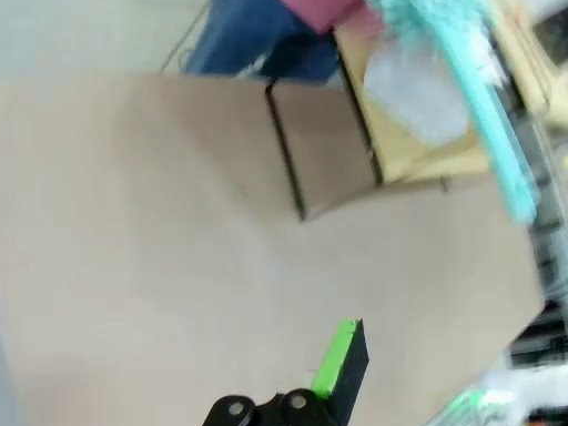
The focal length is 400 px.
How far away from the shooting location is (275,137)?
0.699 metres

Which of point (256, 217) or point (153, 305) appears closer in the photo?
point (153, 305)

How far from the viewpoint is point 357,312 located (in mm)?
705

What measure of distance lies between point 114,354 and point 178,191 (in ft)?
0.725

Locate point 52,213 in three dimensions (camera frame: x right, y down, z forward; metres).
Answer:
(-0.246, -0.002, 0.378)

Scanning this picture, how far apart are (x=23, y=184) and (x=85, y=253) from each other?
0.101 meters

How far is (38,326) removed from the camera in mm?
328

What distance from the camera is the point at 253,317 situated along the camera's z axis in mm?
533

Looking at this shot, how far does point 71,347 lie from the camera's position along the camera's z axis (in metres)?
0.344

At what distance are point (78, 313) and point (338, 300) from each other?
451mm

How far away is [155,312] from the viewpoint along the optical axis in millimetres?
427

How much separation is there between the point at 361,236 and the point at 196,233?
1.323 feet

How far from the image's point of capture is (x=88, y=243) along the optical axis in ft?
1.297

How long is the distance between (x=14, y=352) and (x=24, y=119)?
0.826 ft

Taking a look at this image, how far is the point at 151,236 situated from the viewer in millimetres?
455

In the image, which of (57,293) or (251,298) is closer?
(57,293)

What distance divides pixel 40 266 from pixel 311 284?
1.373 ft

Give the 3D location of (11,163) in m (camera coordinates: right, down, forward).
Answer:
(-0.291, -0.055, 0.359)

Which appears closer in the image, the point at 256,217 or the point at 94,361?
the point at 94,361

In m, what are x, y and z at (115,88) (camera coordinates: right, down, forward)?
(-0.226, -0.168, 0.490)

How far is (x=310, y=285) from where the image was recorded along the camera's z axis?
644 millimetres
